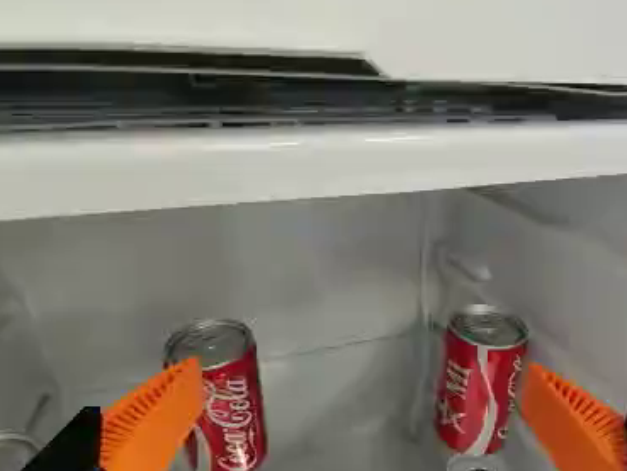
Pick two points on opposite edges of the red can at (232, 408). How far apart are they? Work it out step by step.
True size ≈ 11.3 cm
Edge pixels: (199, 322), (256, 470)
Apparent size = sqrt((256 - 199)^2 + (470 - 322)^2) = 159 px
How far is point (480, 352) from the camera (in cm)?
27.2
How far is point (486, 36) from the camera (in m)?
0.098
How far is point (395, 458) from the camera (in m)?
0.483
